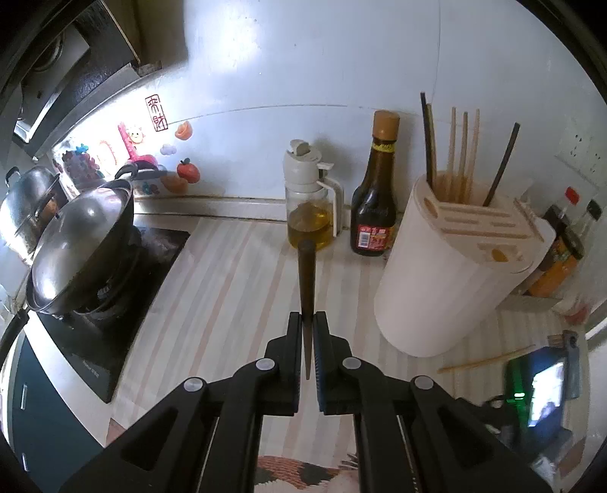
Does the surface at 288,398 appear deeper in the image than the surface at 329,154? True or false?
False.
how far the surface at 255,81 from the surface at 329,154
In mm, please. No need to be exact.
About 162 mm.
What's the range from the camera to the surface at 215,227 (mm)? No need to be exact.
About 455 mm.
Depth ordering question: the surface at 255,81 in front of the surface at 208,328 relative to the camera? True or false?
True.
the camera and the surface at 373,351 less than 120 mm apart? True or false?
False.
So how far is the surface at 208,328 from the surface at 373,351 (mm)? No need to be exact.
About 247 mm.
